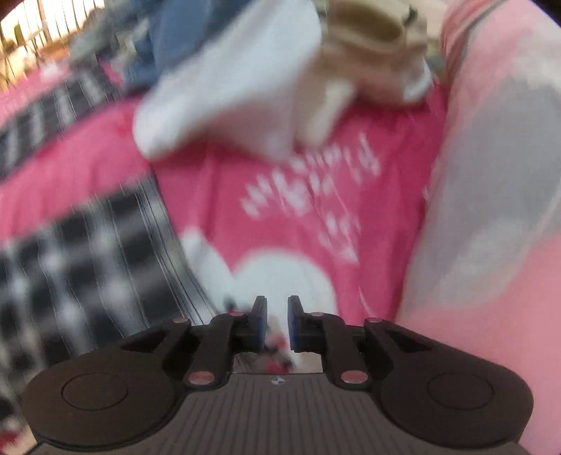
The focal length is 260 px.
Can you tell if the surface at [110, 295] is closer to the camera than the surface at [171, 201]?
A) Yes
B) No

A)

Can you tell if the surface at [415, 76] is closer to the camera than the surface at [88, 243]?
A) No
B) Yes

A)

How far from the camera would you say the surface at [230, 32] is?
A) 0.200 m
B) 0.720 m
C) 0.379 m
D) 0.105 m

A)

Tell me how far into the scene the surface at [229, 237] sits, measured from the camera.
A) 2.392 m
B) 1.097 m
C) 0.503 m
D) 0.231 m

D)

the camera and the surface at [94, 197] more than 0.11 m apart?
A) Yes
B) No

A)

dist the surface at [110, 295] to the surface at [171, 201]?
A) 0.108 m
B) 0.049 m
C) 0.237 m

A)

